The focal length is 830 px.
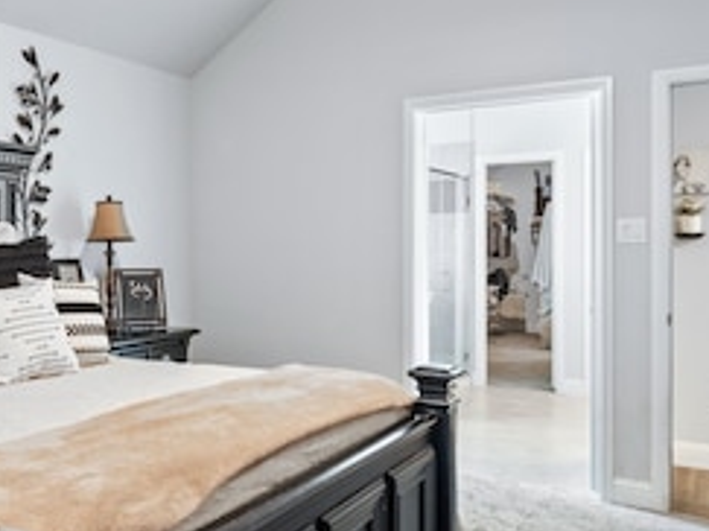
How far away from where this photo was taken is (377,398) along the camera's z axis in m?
2.48

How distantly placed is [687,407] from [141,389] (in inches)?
137

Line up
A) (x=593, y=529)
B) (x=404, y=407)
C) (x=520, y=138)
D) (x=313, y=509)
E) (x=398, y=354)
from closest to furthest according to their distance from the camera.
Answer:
1. (x=313, y=509)
2. (x=404, y=407)
3. (x=593, y=529)
4. (x=398, y=354)
5. (x=520, y=138)

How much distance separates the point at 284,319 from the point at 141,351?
1.18 m

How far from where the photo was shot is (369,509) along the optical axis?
2.15 m

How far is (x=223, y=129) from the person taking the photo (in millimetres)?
5162

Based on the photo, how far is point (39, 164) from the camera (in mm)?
4107

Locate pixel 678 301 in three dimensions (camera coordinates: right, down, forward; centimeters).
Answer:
(172, 21, 493)

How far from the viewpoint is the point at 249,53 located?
5079mm

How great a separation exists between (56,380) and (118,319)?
165cm

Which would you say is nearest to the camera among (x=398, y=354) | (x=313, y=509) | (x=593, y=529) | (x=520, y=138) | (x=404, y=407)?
(x=313, y=509)

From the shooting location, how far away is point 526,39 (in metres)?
4.39

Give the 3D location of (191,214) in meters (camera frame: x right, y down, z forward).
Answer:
(-1.07, -0.32, 5.23)

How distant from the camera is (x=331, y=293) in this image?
488 centimetres

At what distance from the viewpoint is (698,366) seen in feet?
16.1

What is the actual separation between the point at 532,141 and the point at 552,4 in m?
3.15

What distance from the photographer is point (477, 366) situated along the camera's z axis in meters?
7.60

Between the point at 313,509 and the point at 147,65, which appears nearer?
the point at 313,509

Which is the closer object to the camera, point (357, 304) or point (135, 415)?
point (135, 415)

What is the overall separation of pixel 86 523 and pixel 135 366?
5.96ft

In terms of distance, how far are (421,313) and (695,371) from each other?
152 centimetres

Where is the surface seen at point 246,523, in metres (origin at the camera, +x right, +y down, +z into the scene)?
(-0.22, 0.51, 1.60)
